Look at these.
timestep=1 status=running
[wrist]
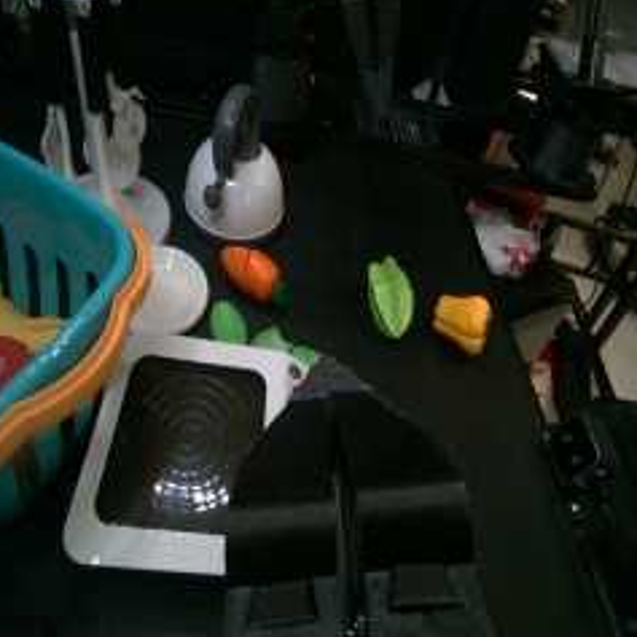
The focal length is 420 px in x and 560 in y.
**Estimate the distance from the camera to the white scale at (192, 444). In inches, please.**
12.1 in.

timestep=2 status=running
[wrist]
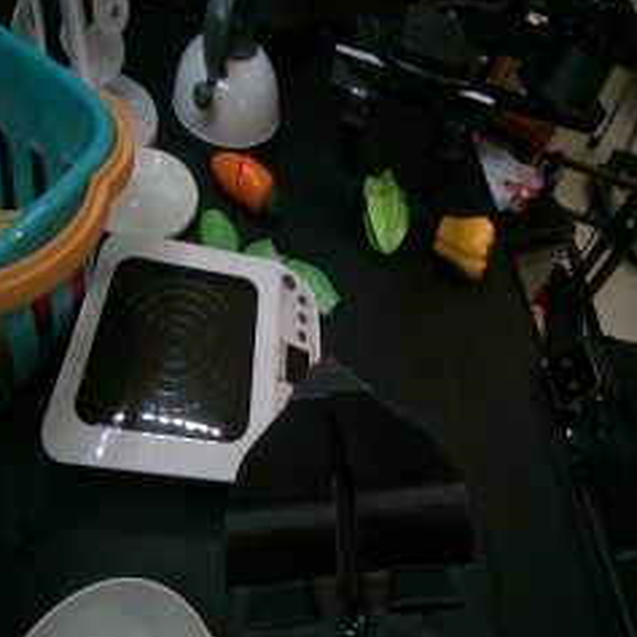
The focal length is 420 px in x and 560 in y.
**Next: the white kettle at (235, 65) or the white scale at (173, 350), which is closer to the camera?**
The white scale.

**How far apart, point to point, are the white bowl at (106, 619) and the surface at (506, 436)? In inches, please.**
12.2 in.

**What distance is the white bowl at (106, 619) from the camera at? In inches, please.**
8.4 in.

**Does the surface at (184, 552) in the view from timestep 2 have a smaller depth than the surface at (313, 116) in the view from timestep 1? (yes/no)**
Yes.

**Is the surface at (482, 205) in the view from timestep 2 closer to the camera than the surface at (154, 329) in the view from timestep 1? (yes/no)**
No.

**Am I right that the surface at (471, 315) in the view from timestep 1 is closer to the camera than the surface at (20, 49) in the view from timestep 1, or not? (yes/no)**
Yes.

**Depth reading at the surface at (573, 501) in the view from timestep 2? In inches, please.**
13.6 in.

